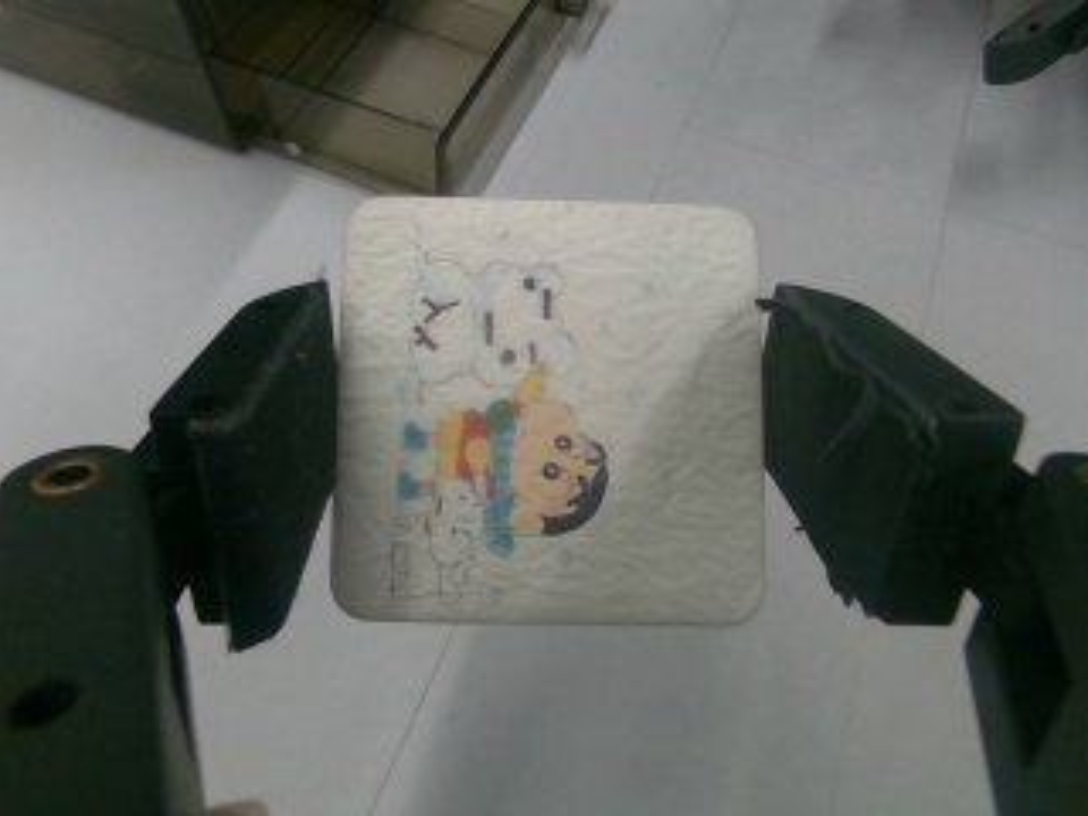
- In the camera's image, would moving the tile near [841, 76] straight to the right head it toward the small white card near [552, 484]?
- No.
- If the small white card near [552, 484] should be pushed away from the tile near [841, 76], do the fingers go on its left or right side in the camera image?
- Right.
